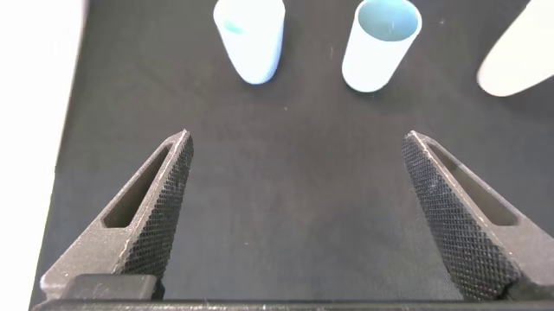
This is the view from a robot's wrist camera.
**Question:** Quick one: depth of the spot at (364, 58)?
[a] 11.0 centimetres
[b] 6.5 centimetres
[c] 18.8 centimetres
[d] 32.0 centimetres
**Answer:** [d] 32.0 centimetres

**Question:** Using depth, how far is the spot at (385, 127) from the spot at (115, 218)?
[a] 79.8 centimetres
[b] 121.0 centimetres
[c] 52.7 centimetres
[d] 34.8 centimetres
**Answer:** [d] 34.8 centimetres

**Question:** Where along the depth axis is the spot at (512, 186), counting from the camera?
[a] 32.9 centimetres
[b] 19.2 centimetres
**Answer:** [a] 32.9 centimetres

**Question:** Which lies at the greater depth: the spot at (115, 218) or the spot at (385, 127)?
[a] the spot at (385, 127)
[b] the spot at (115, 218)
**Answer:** [a] the spot at (385, 127)

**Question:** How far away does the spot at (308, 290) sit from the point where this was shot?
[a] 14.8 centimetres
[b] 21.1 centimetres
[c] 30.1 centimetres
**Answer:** [c] 30.1 centimetres

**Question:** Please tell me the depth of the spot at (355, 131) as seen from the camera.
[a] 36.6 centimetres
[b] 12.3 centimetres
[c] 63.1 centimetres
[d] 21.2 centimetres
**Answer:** [a] 36.6 centimetres

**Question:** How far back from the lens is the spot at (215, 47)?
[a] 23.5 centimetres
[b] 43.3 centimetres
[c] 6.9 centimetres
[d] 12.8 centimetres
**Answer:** [b] 43.3 centimetres

